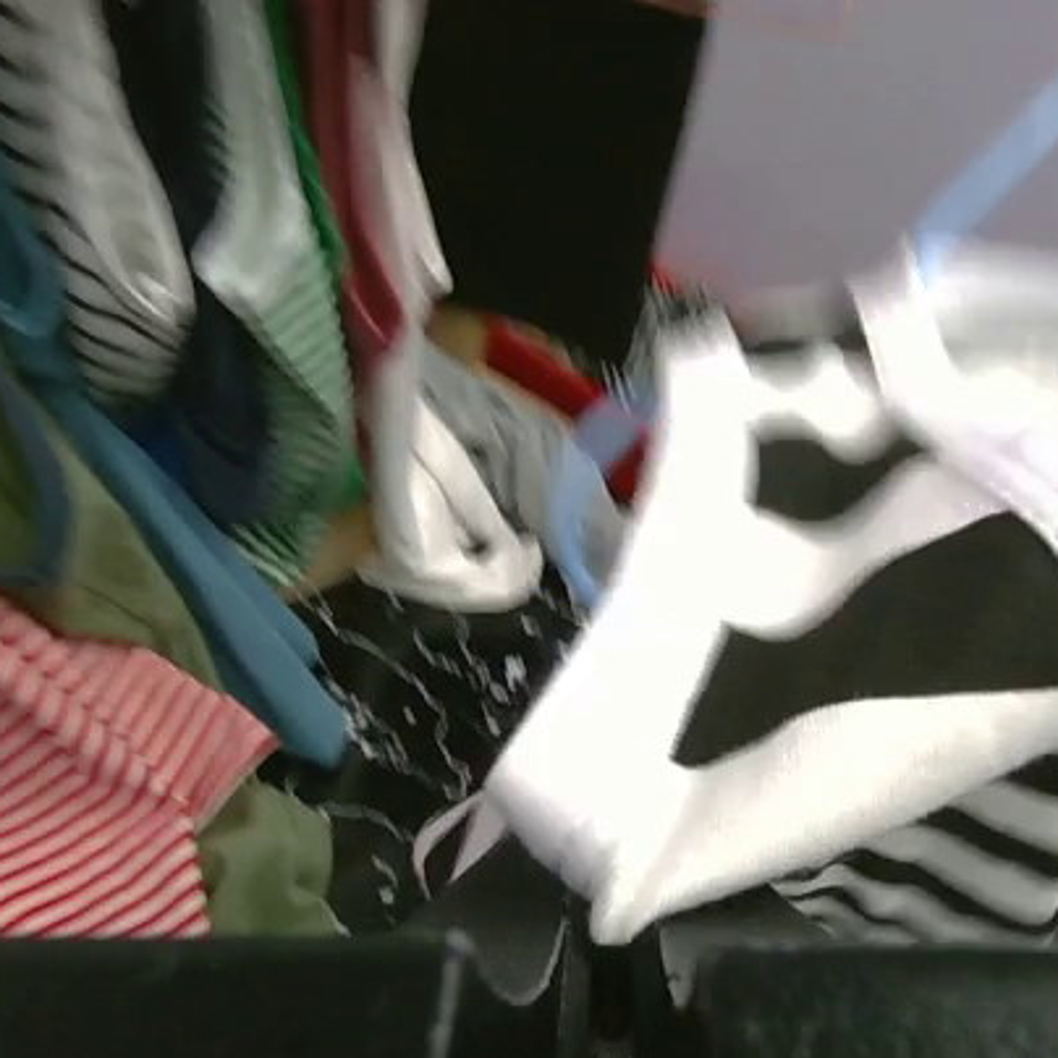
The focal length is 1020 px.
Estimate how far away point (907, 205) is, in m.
0.890
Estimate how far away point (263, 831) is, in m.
0.421
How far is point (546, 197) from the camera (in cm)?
69.7
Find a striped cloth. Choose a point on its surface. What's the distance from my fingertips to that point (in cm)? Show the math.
Where the fingertips would meet: at (624, 770), depth ≈ 14.9 cm
Striped cloth: at (43, 64), depth ≈ 31.8 cm
Forward = object depth - fingertip depth = 31.8 - 14.9 = 16.9 cm
Right of the fingertips ≈ -18.5 cm
Down from the fingertips ≈ -20.0 cm
Distance = √(forward² + right² + down²) = √(16.9² + (-18.5)² + (-20.0)²) = 32.1 cm
